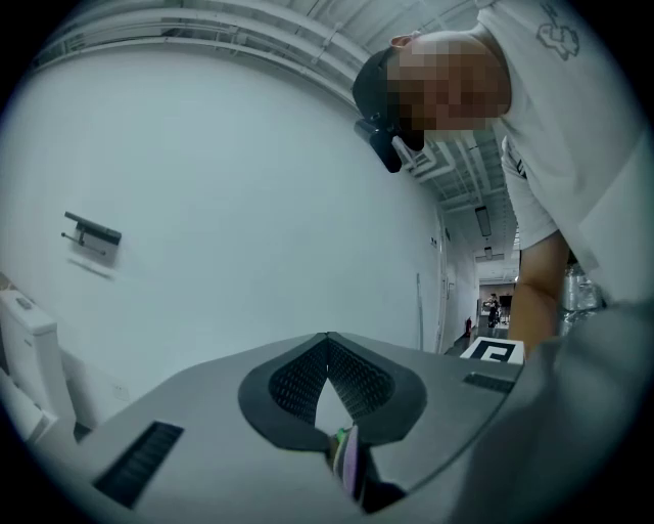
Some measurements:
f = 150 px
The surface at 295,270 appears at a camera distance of 68 centimeters.
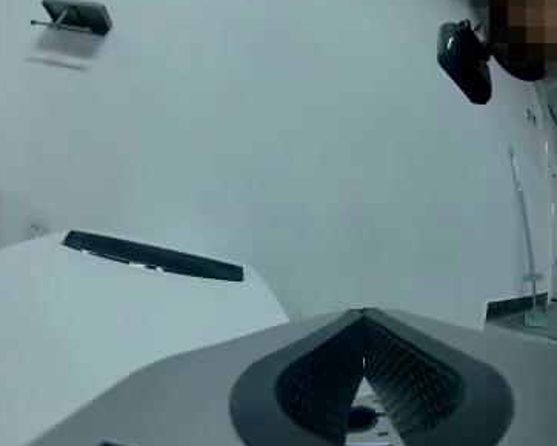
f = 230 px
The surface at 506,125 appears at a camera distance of 84 centimeters.
